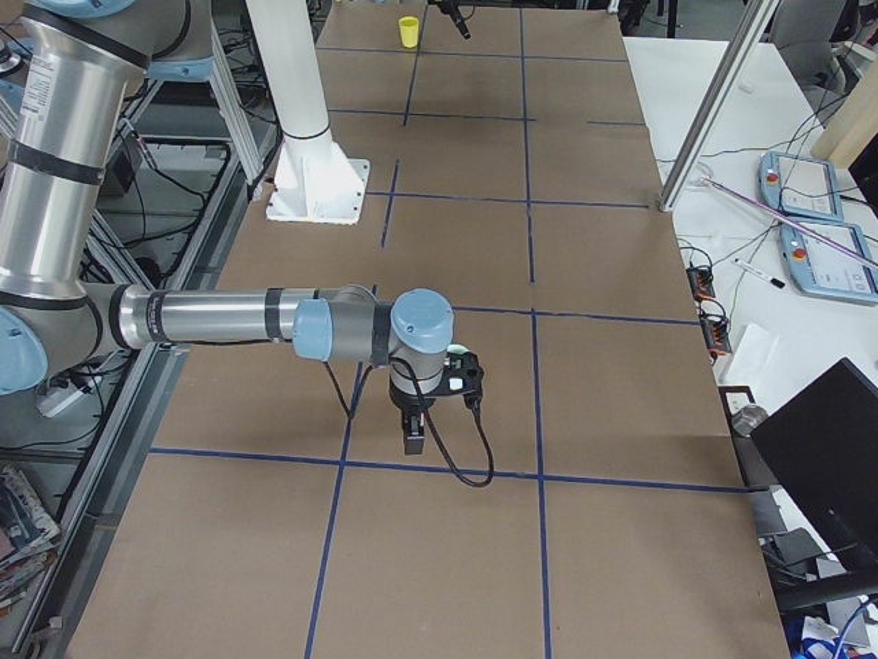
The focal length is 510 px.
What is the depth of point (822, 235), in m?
1.486
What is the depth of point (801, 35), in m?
2.386
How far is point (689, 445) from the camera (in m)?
1.045
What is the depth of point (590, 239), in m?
1.386
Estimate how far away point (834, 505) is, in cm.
84.9
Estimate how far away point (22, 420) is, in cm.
185.9
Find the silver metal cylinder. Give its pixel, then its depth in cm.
(748, 418), 109.8 cm
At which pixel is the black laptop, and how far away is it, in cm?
(822, 444), 82.5 cm
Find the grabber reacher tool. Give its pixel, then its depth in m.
(740, 195), 1.636 m
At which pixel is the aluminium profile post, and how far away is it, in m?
(755, 28), 1.019 m
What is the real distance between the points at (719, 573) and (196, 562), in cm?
94.3
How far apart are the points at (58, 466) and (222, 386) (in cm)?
111.7
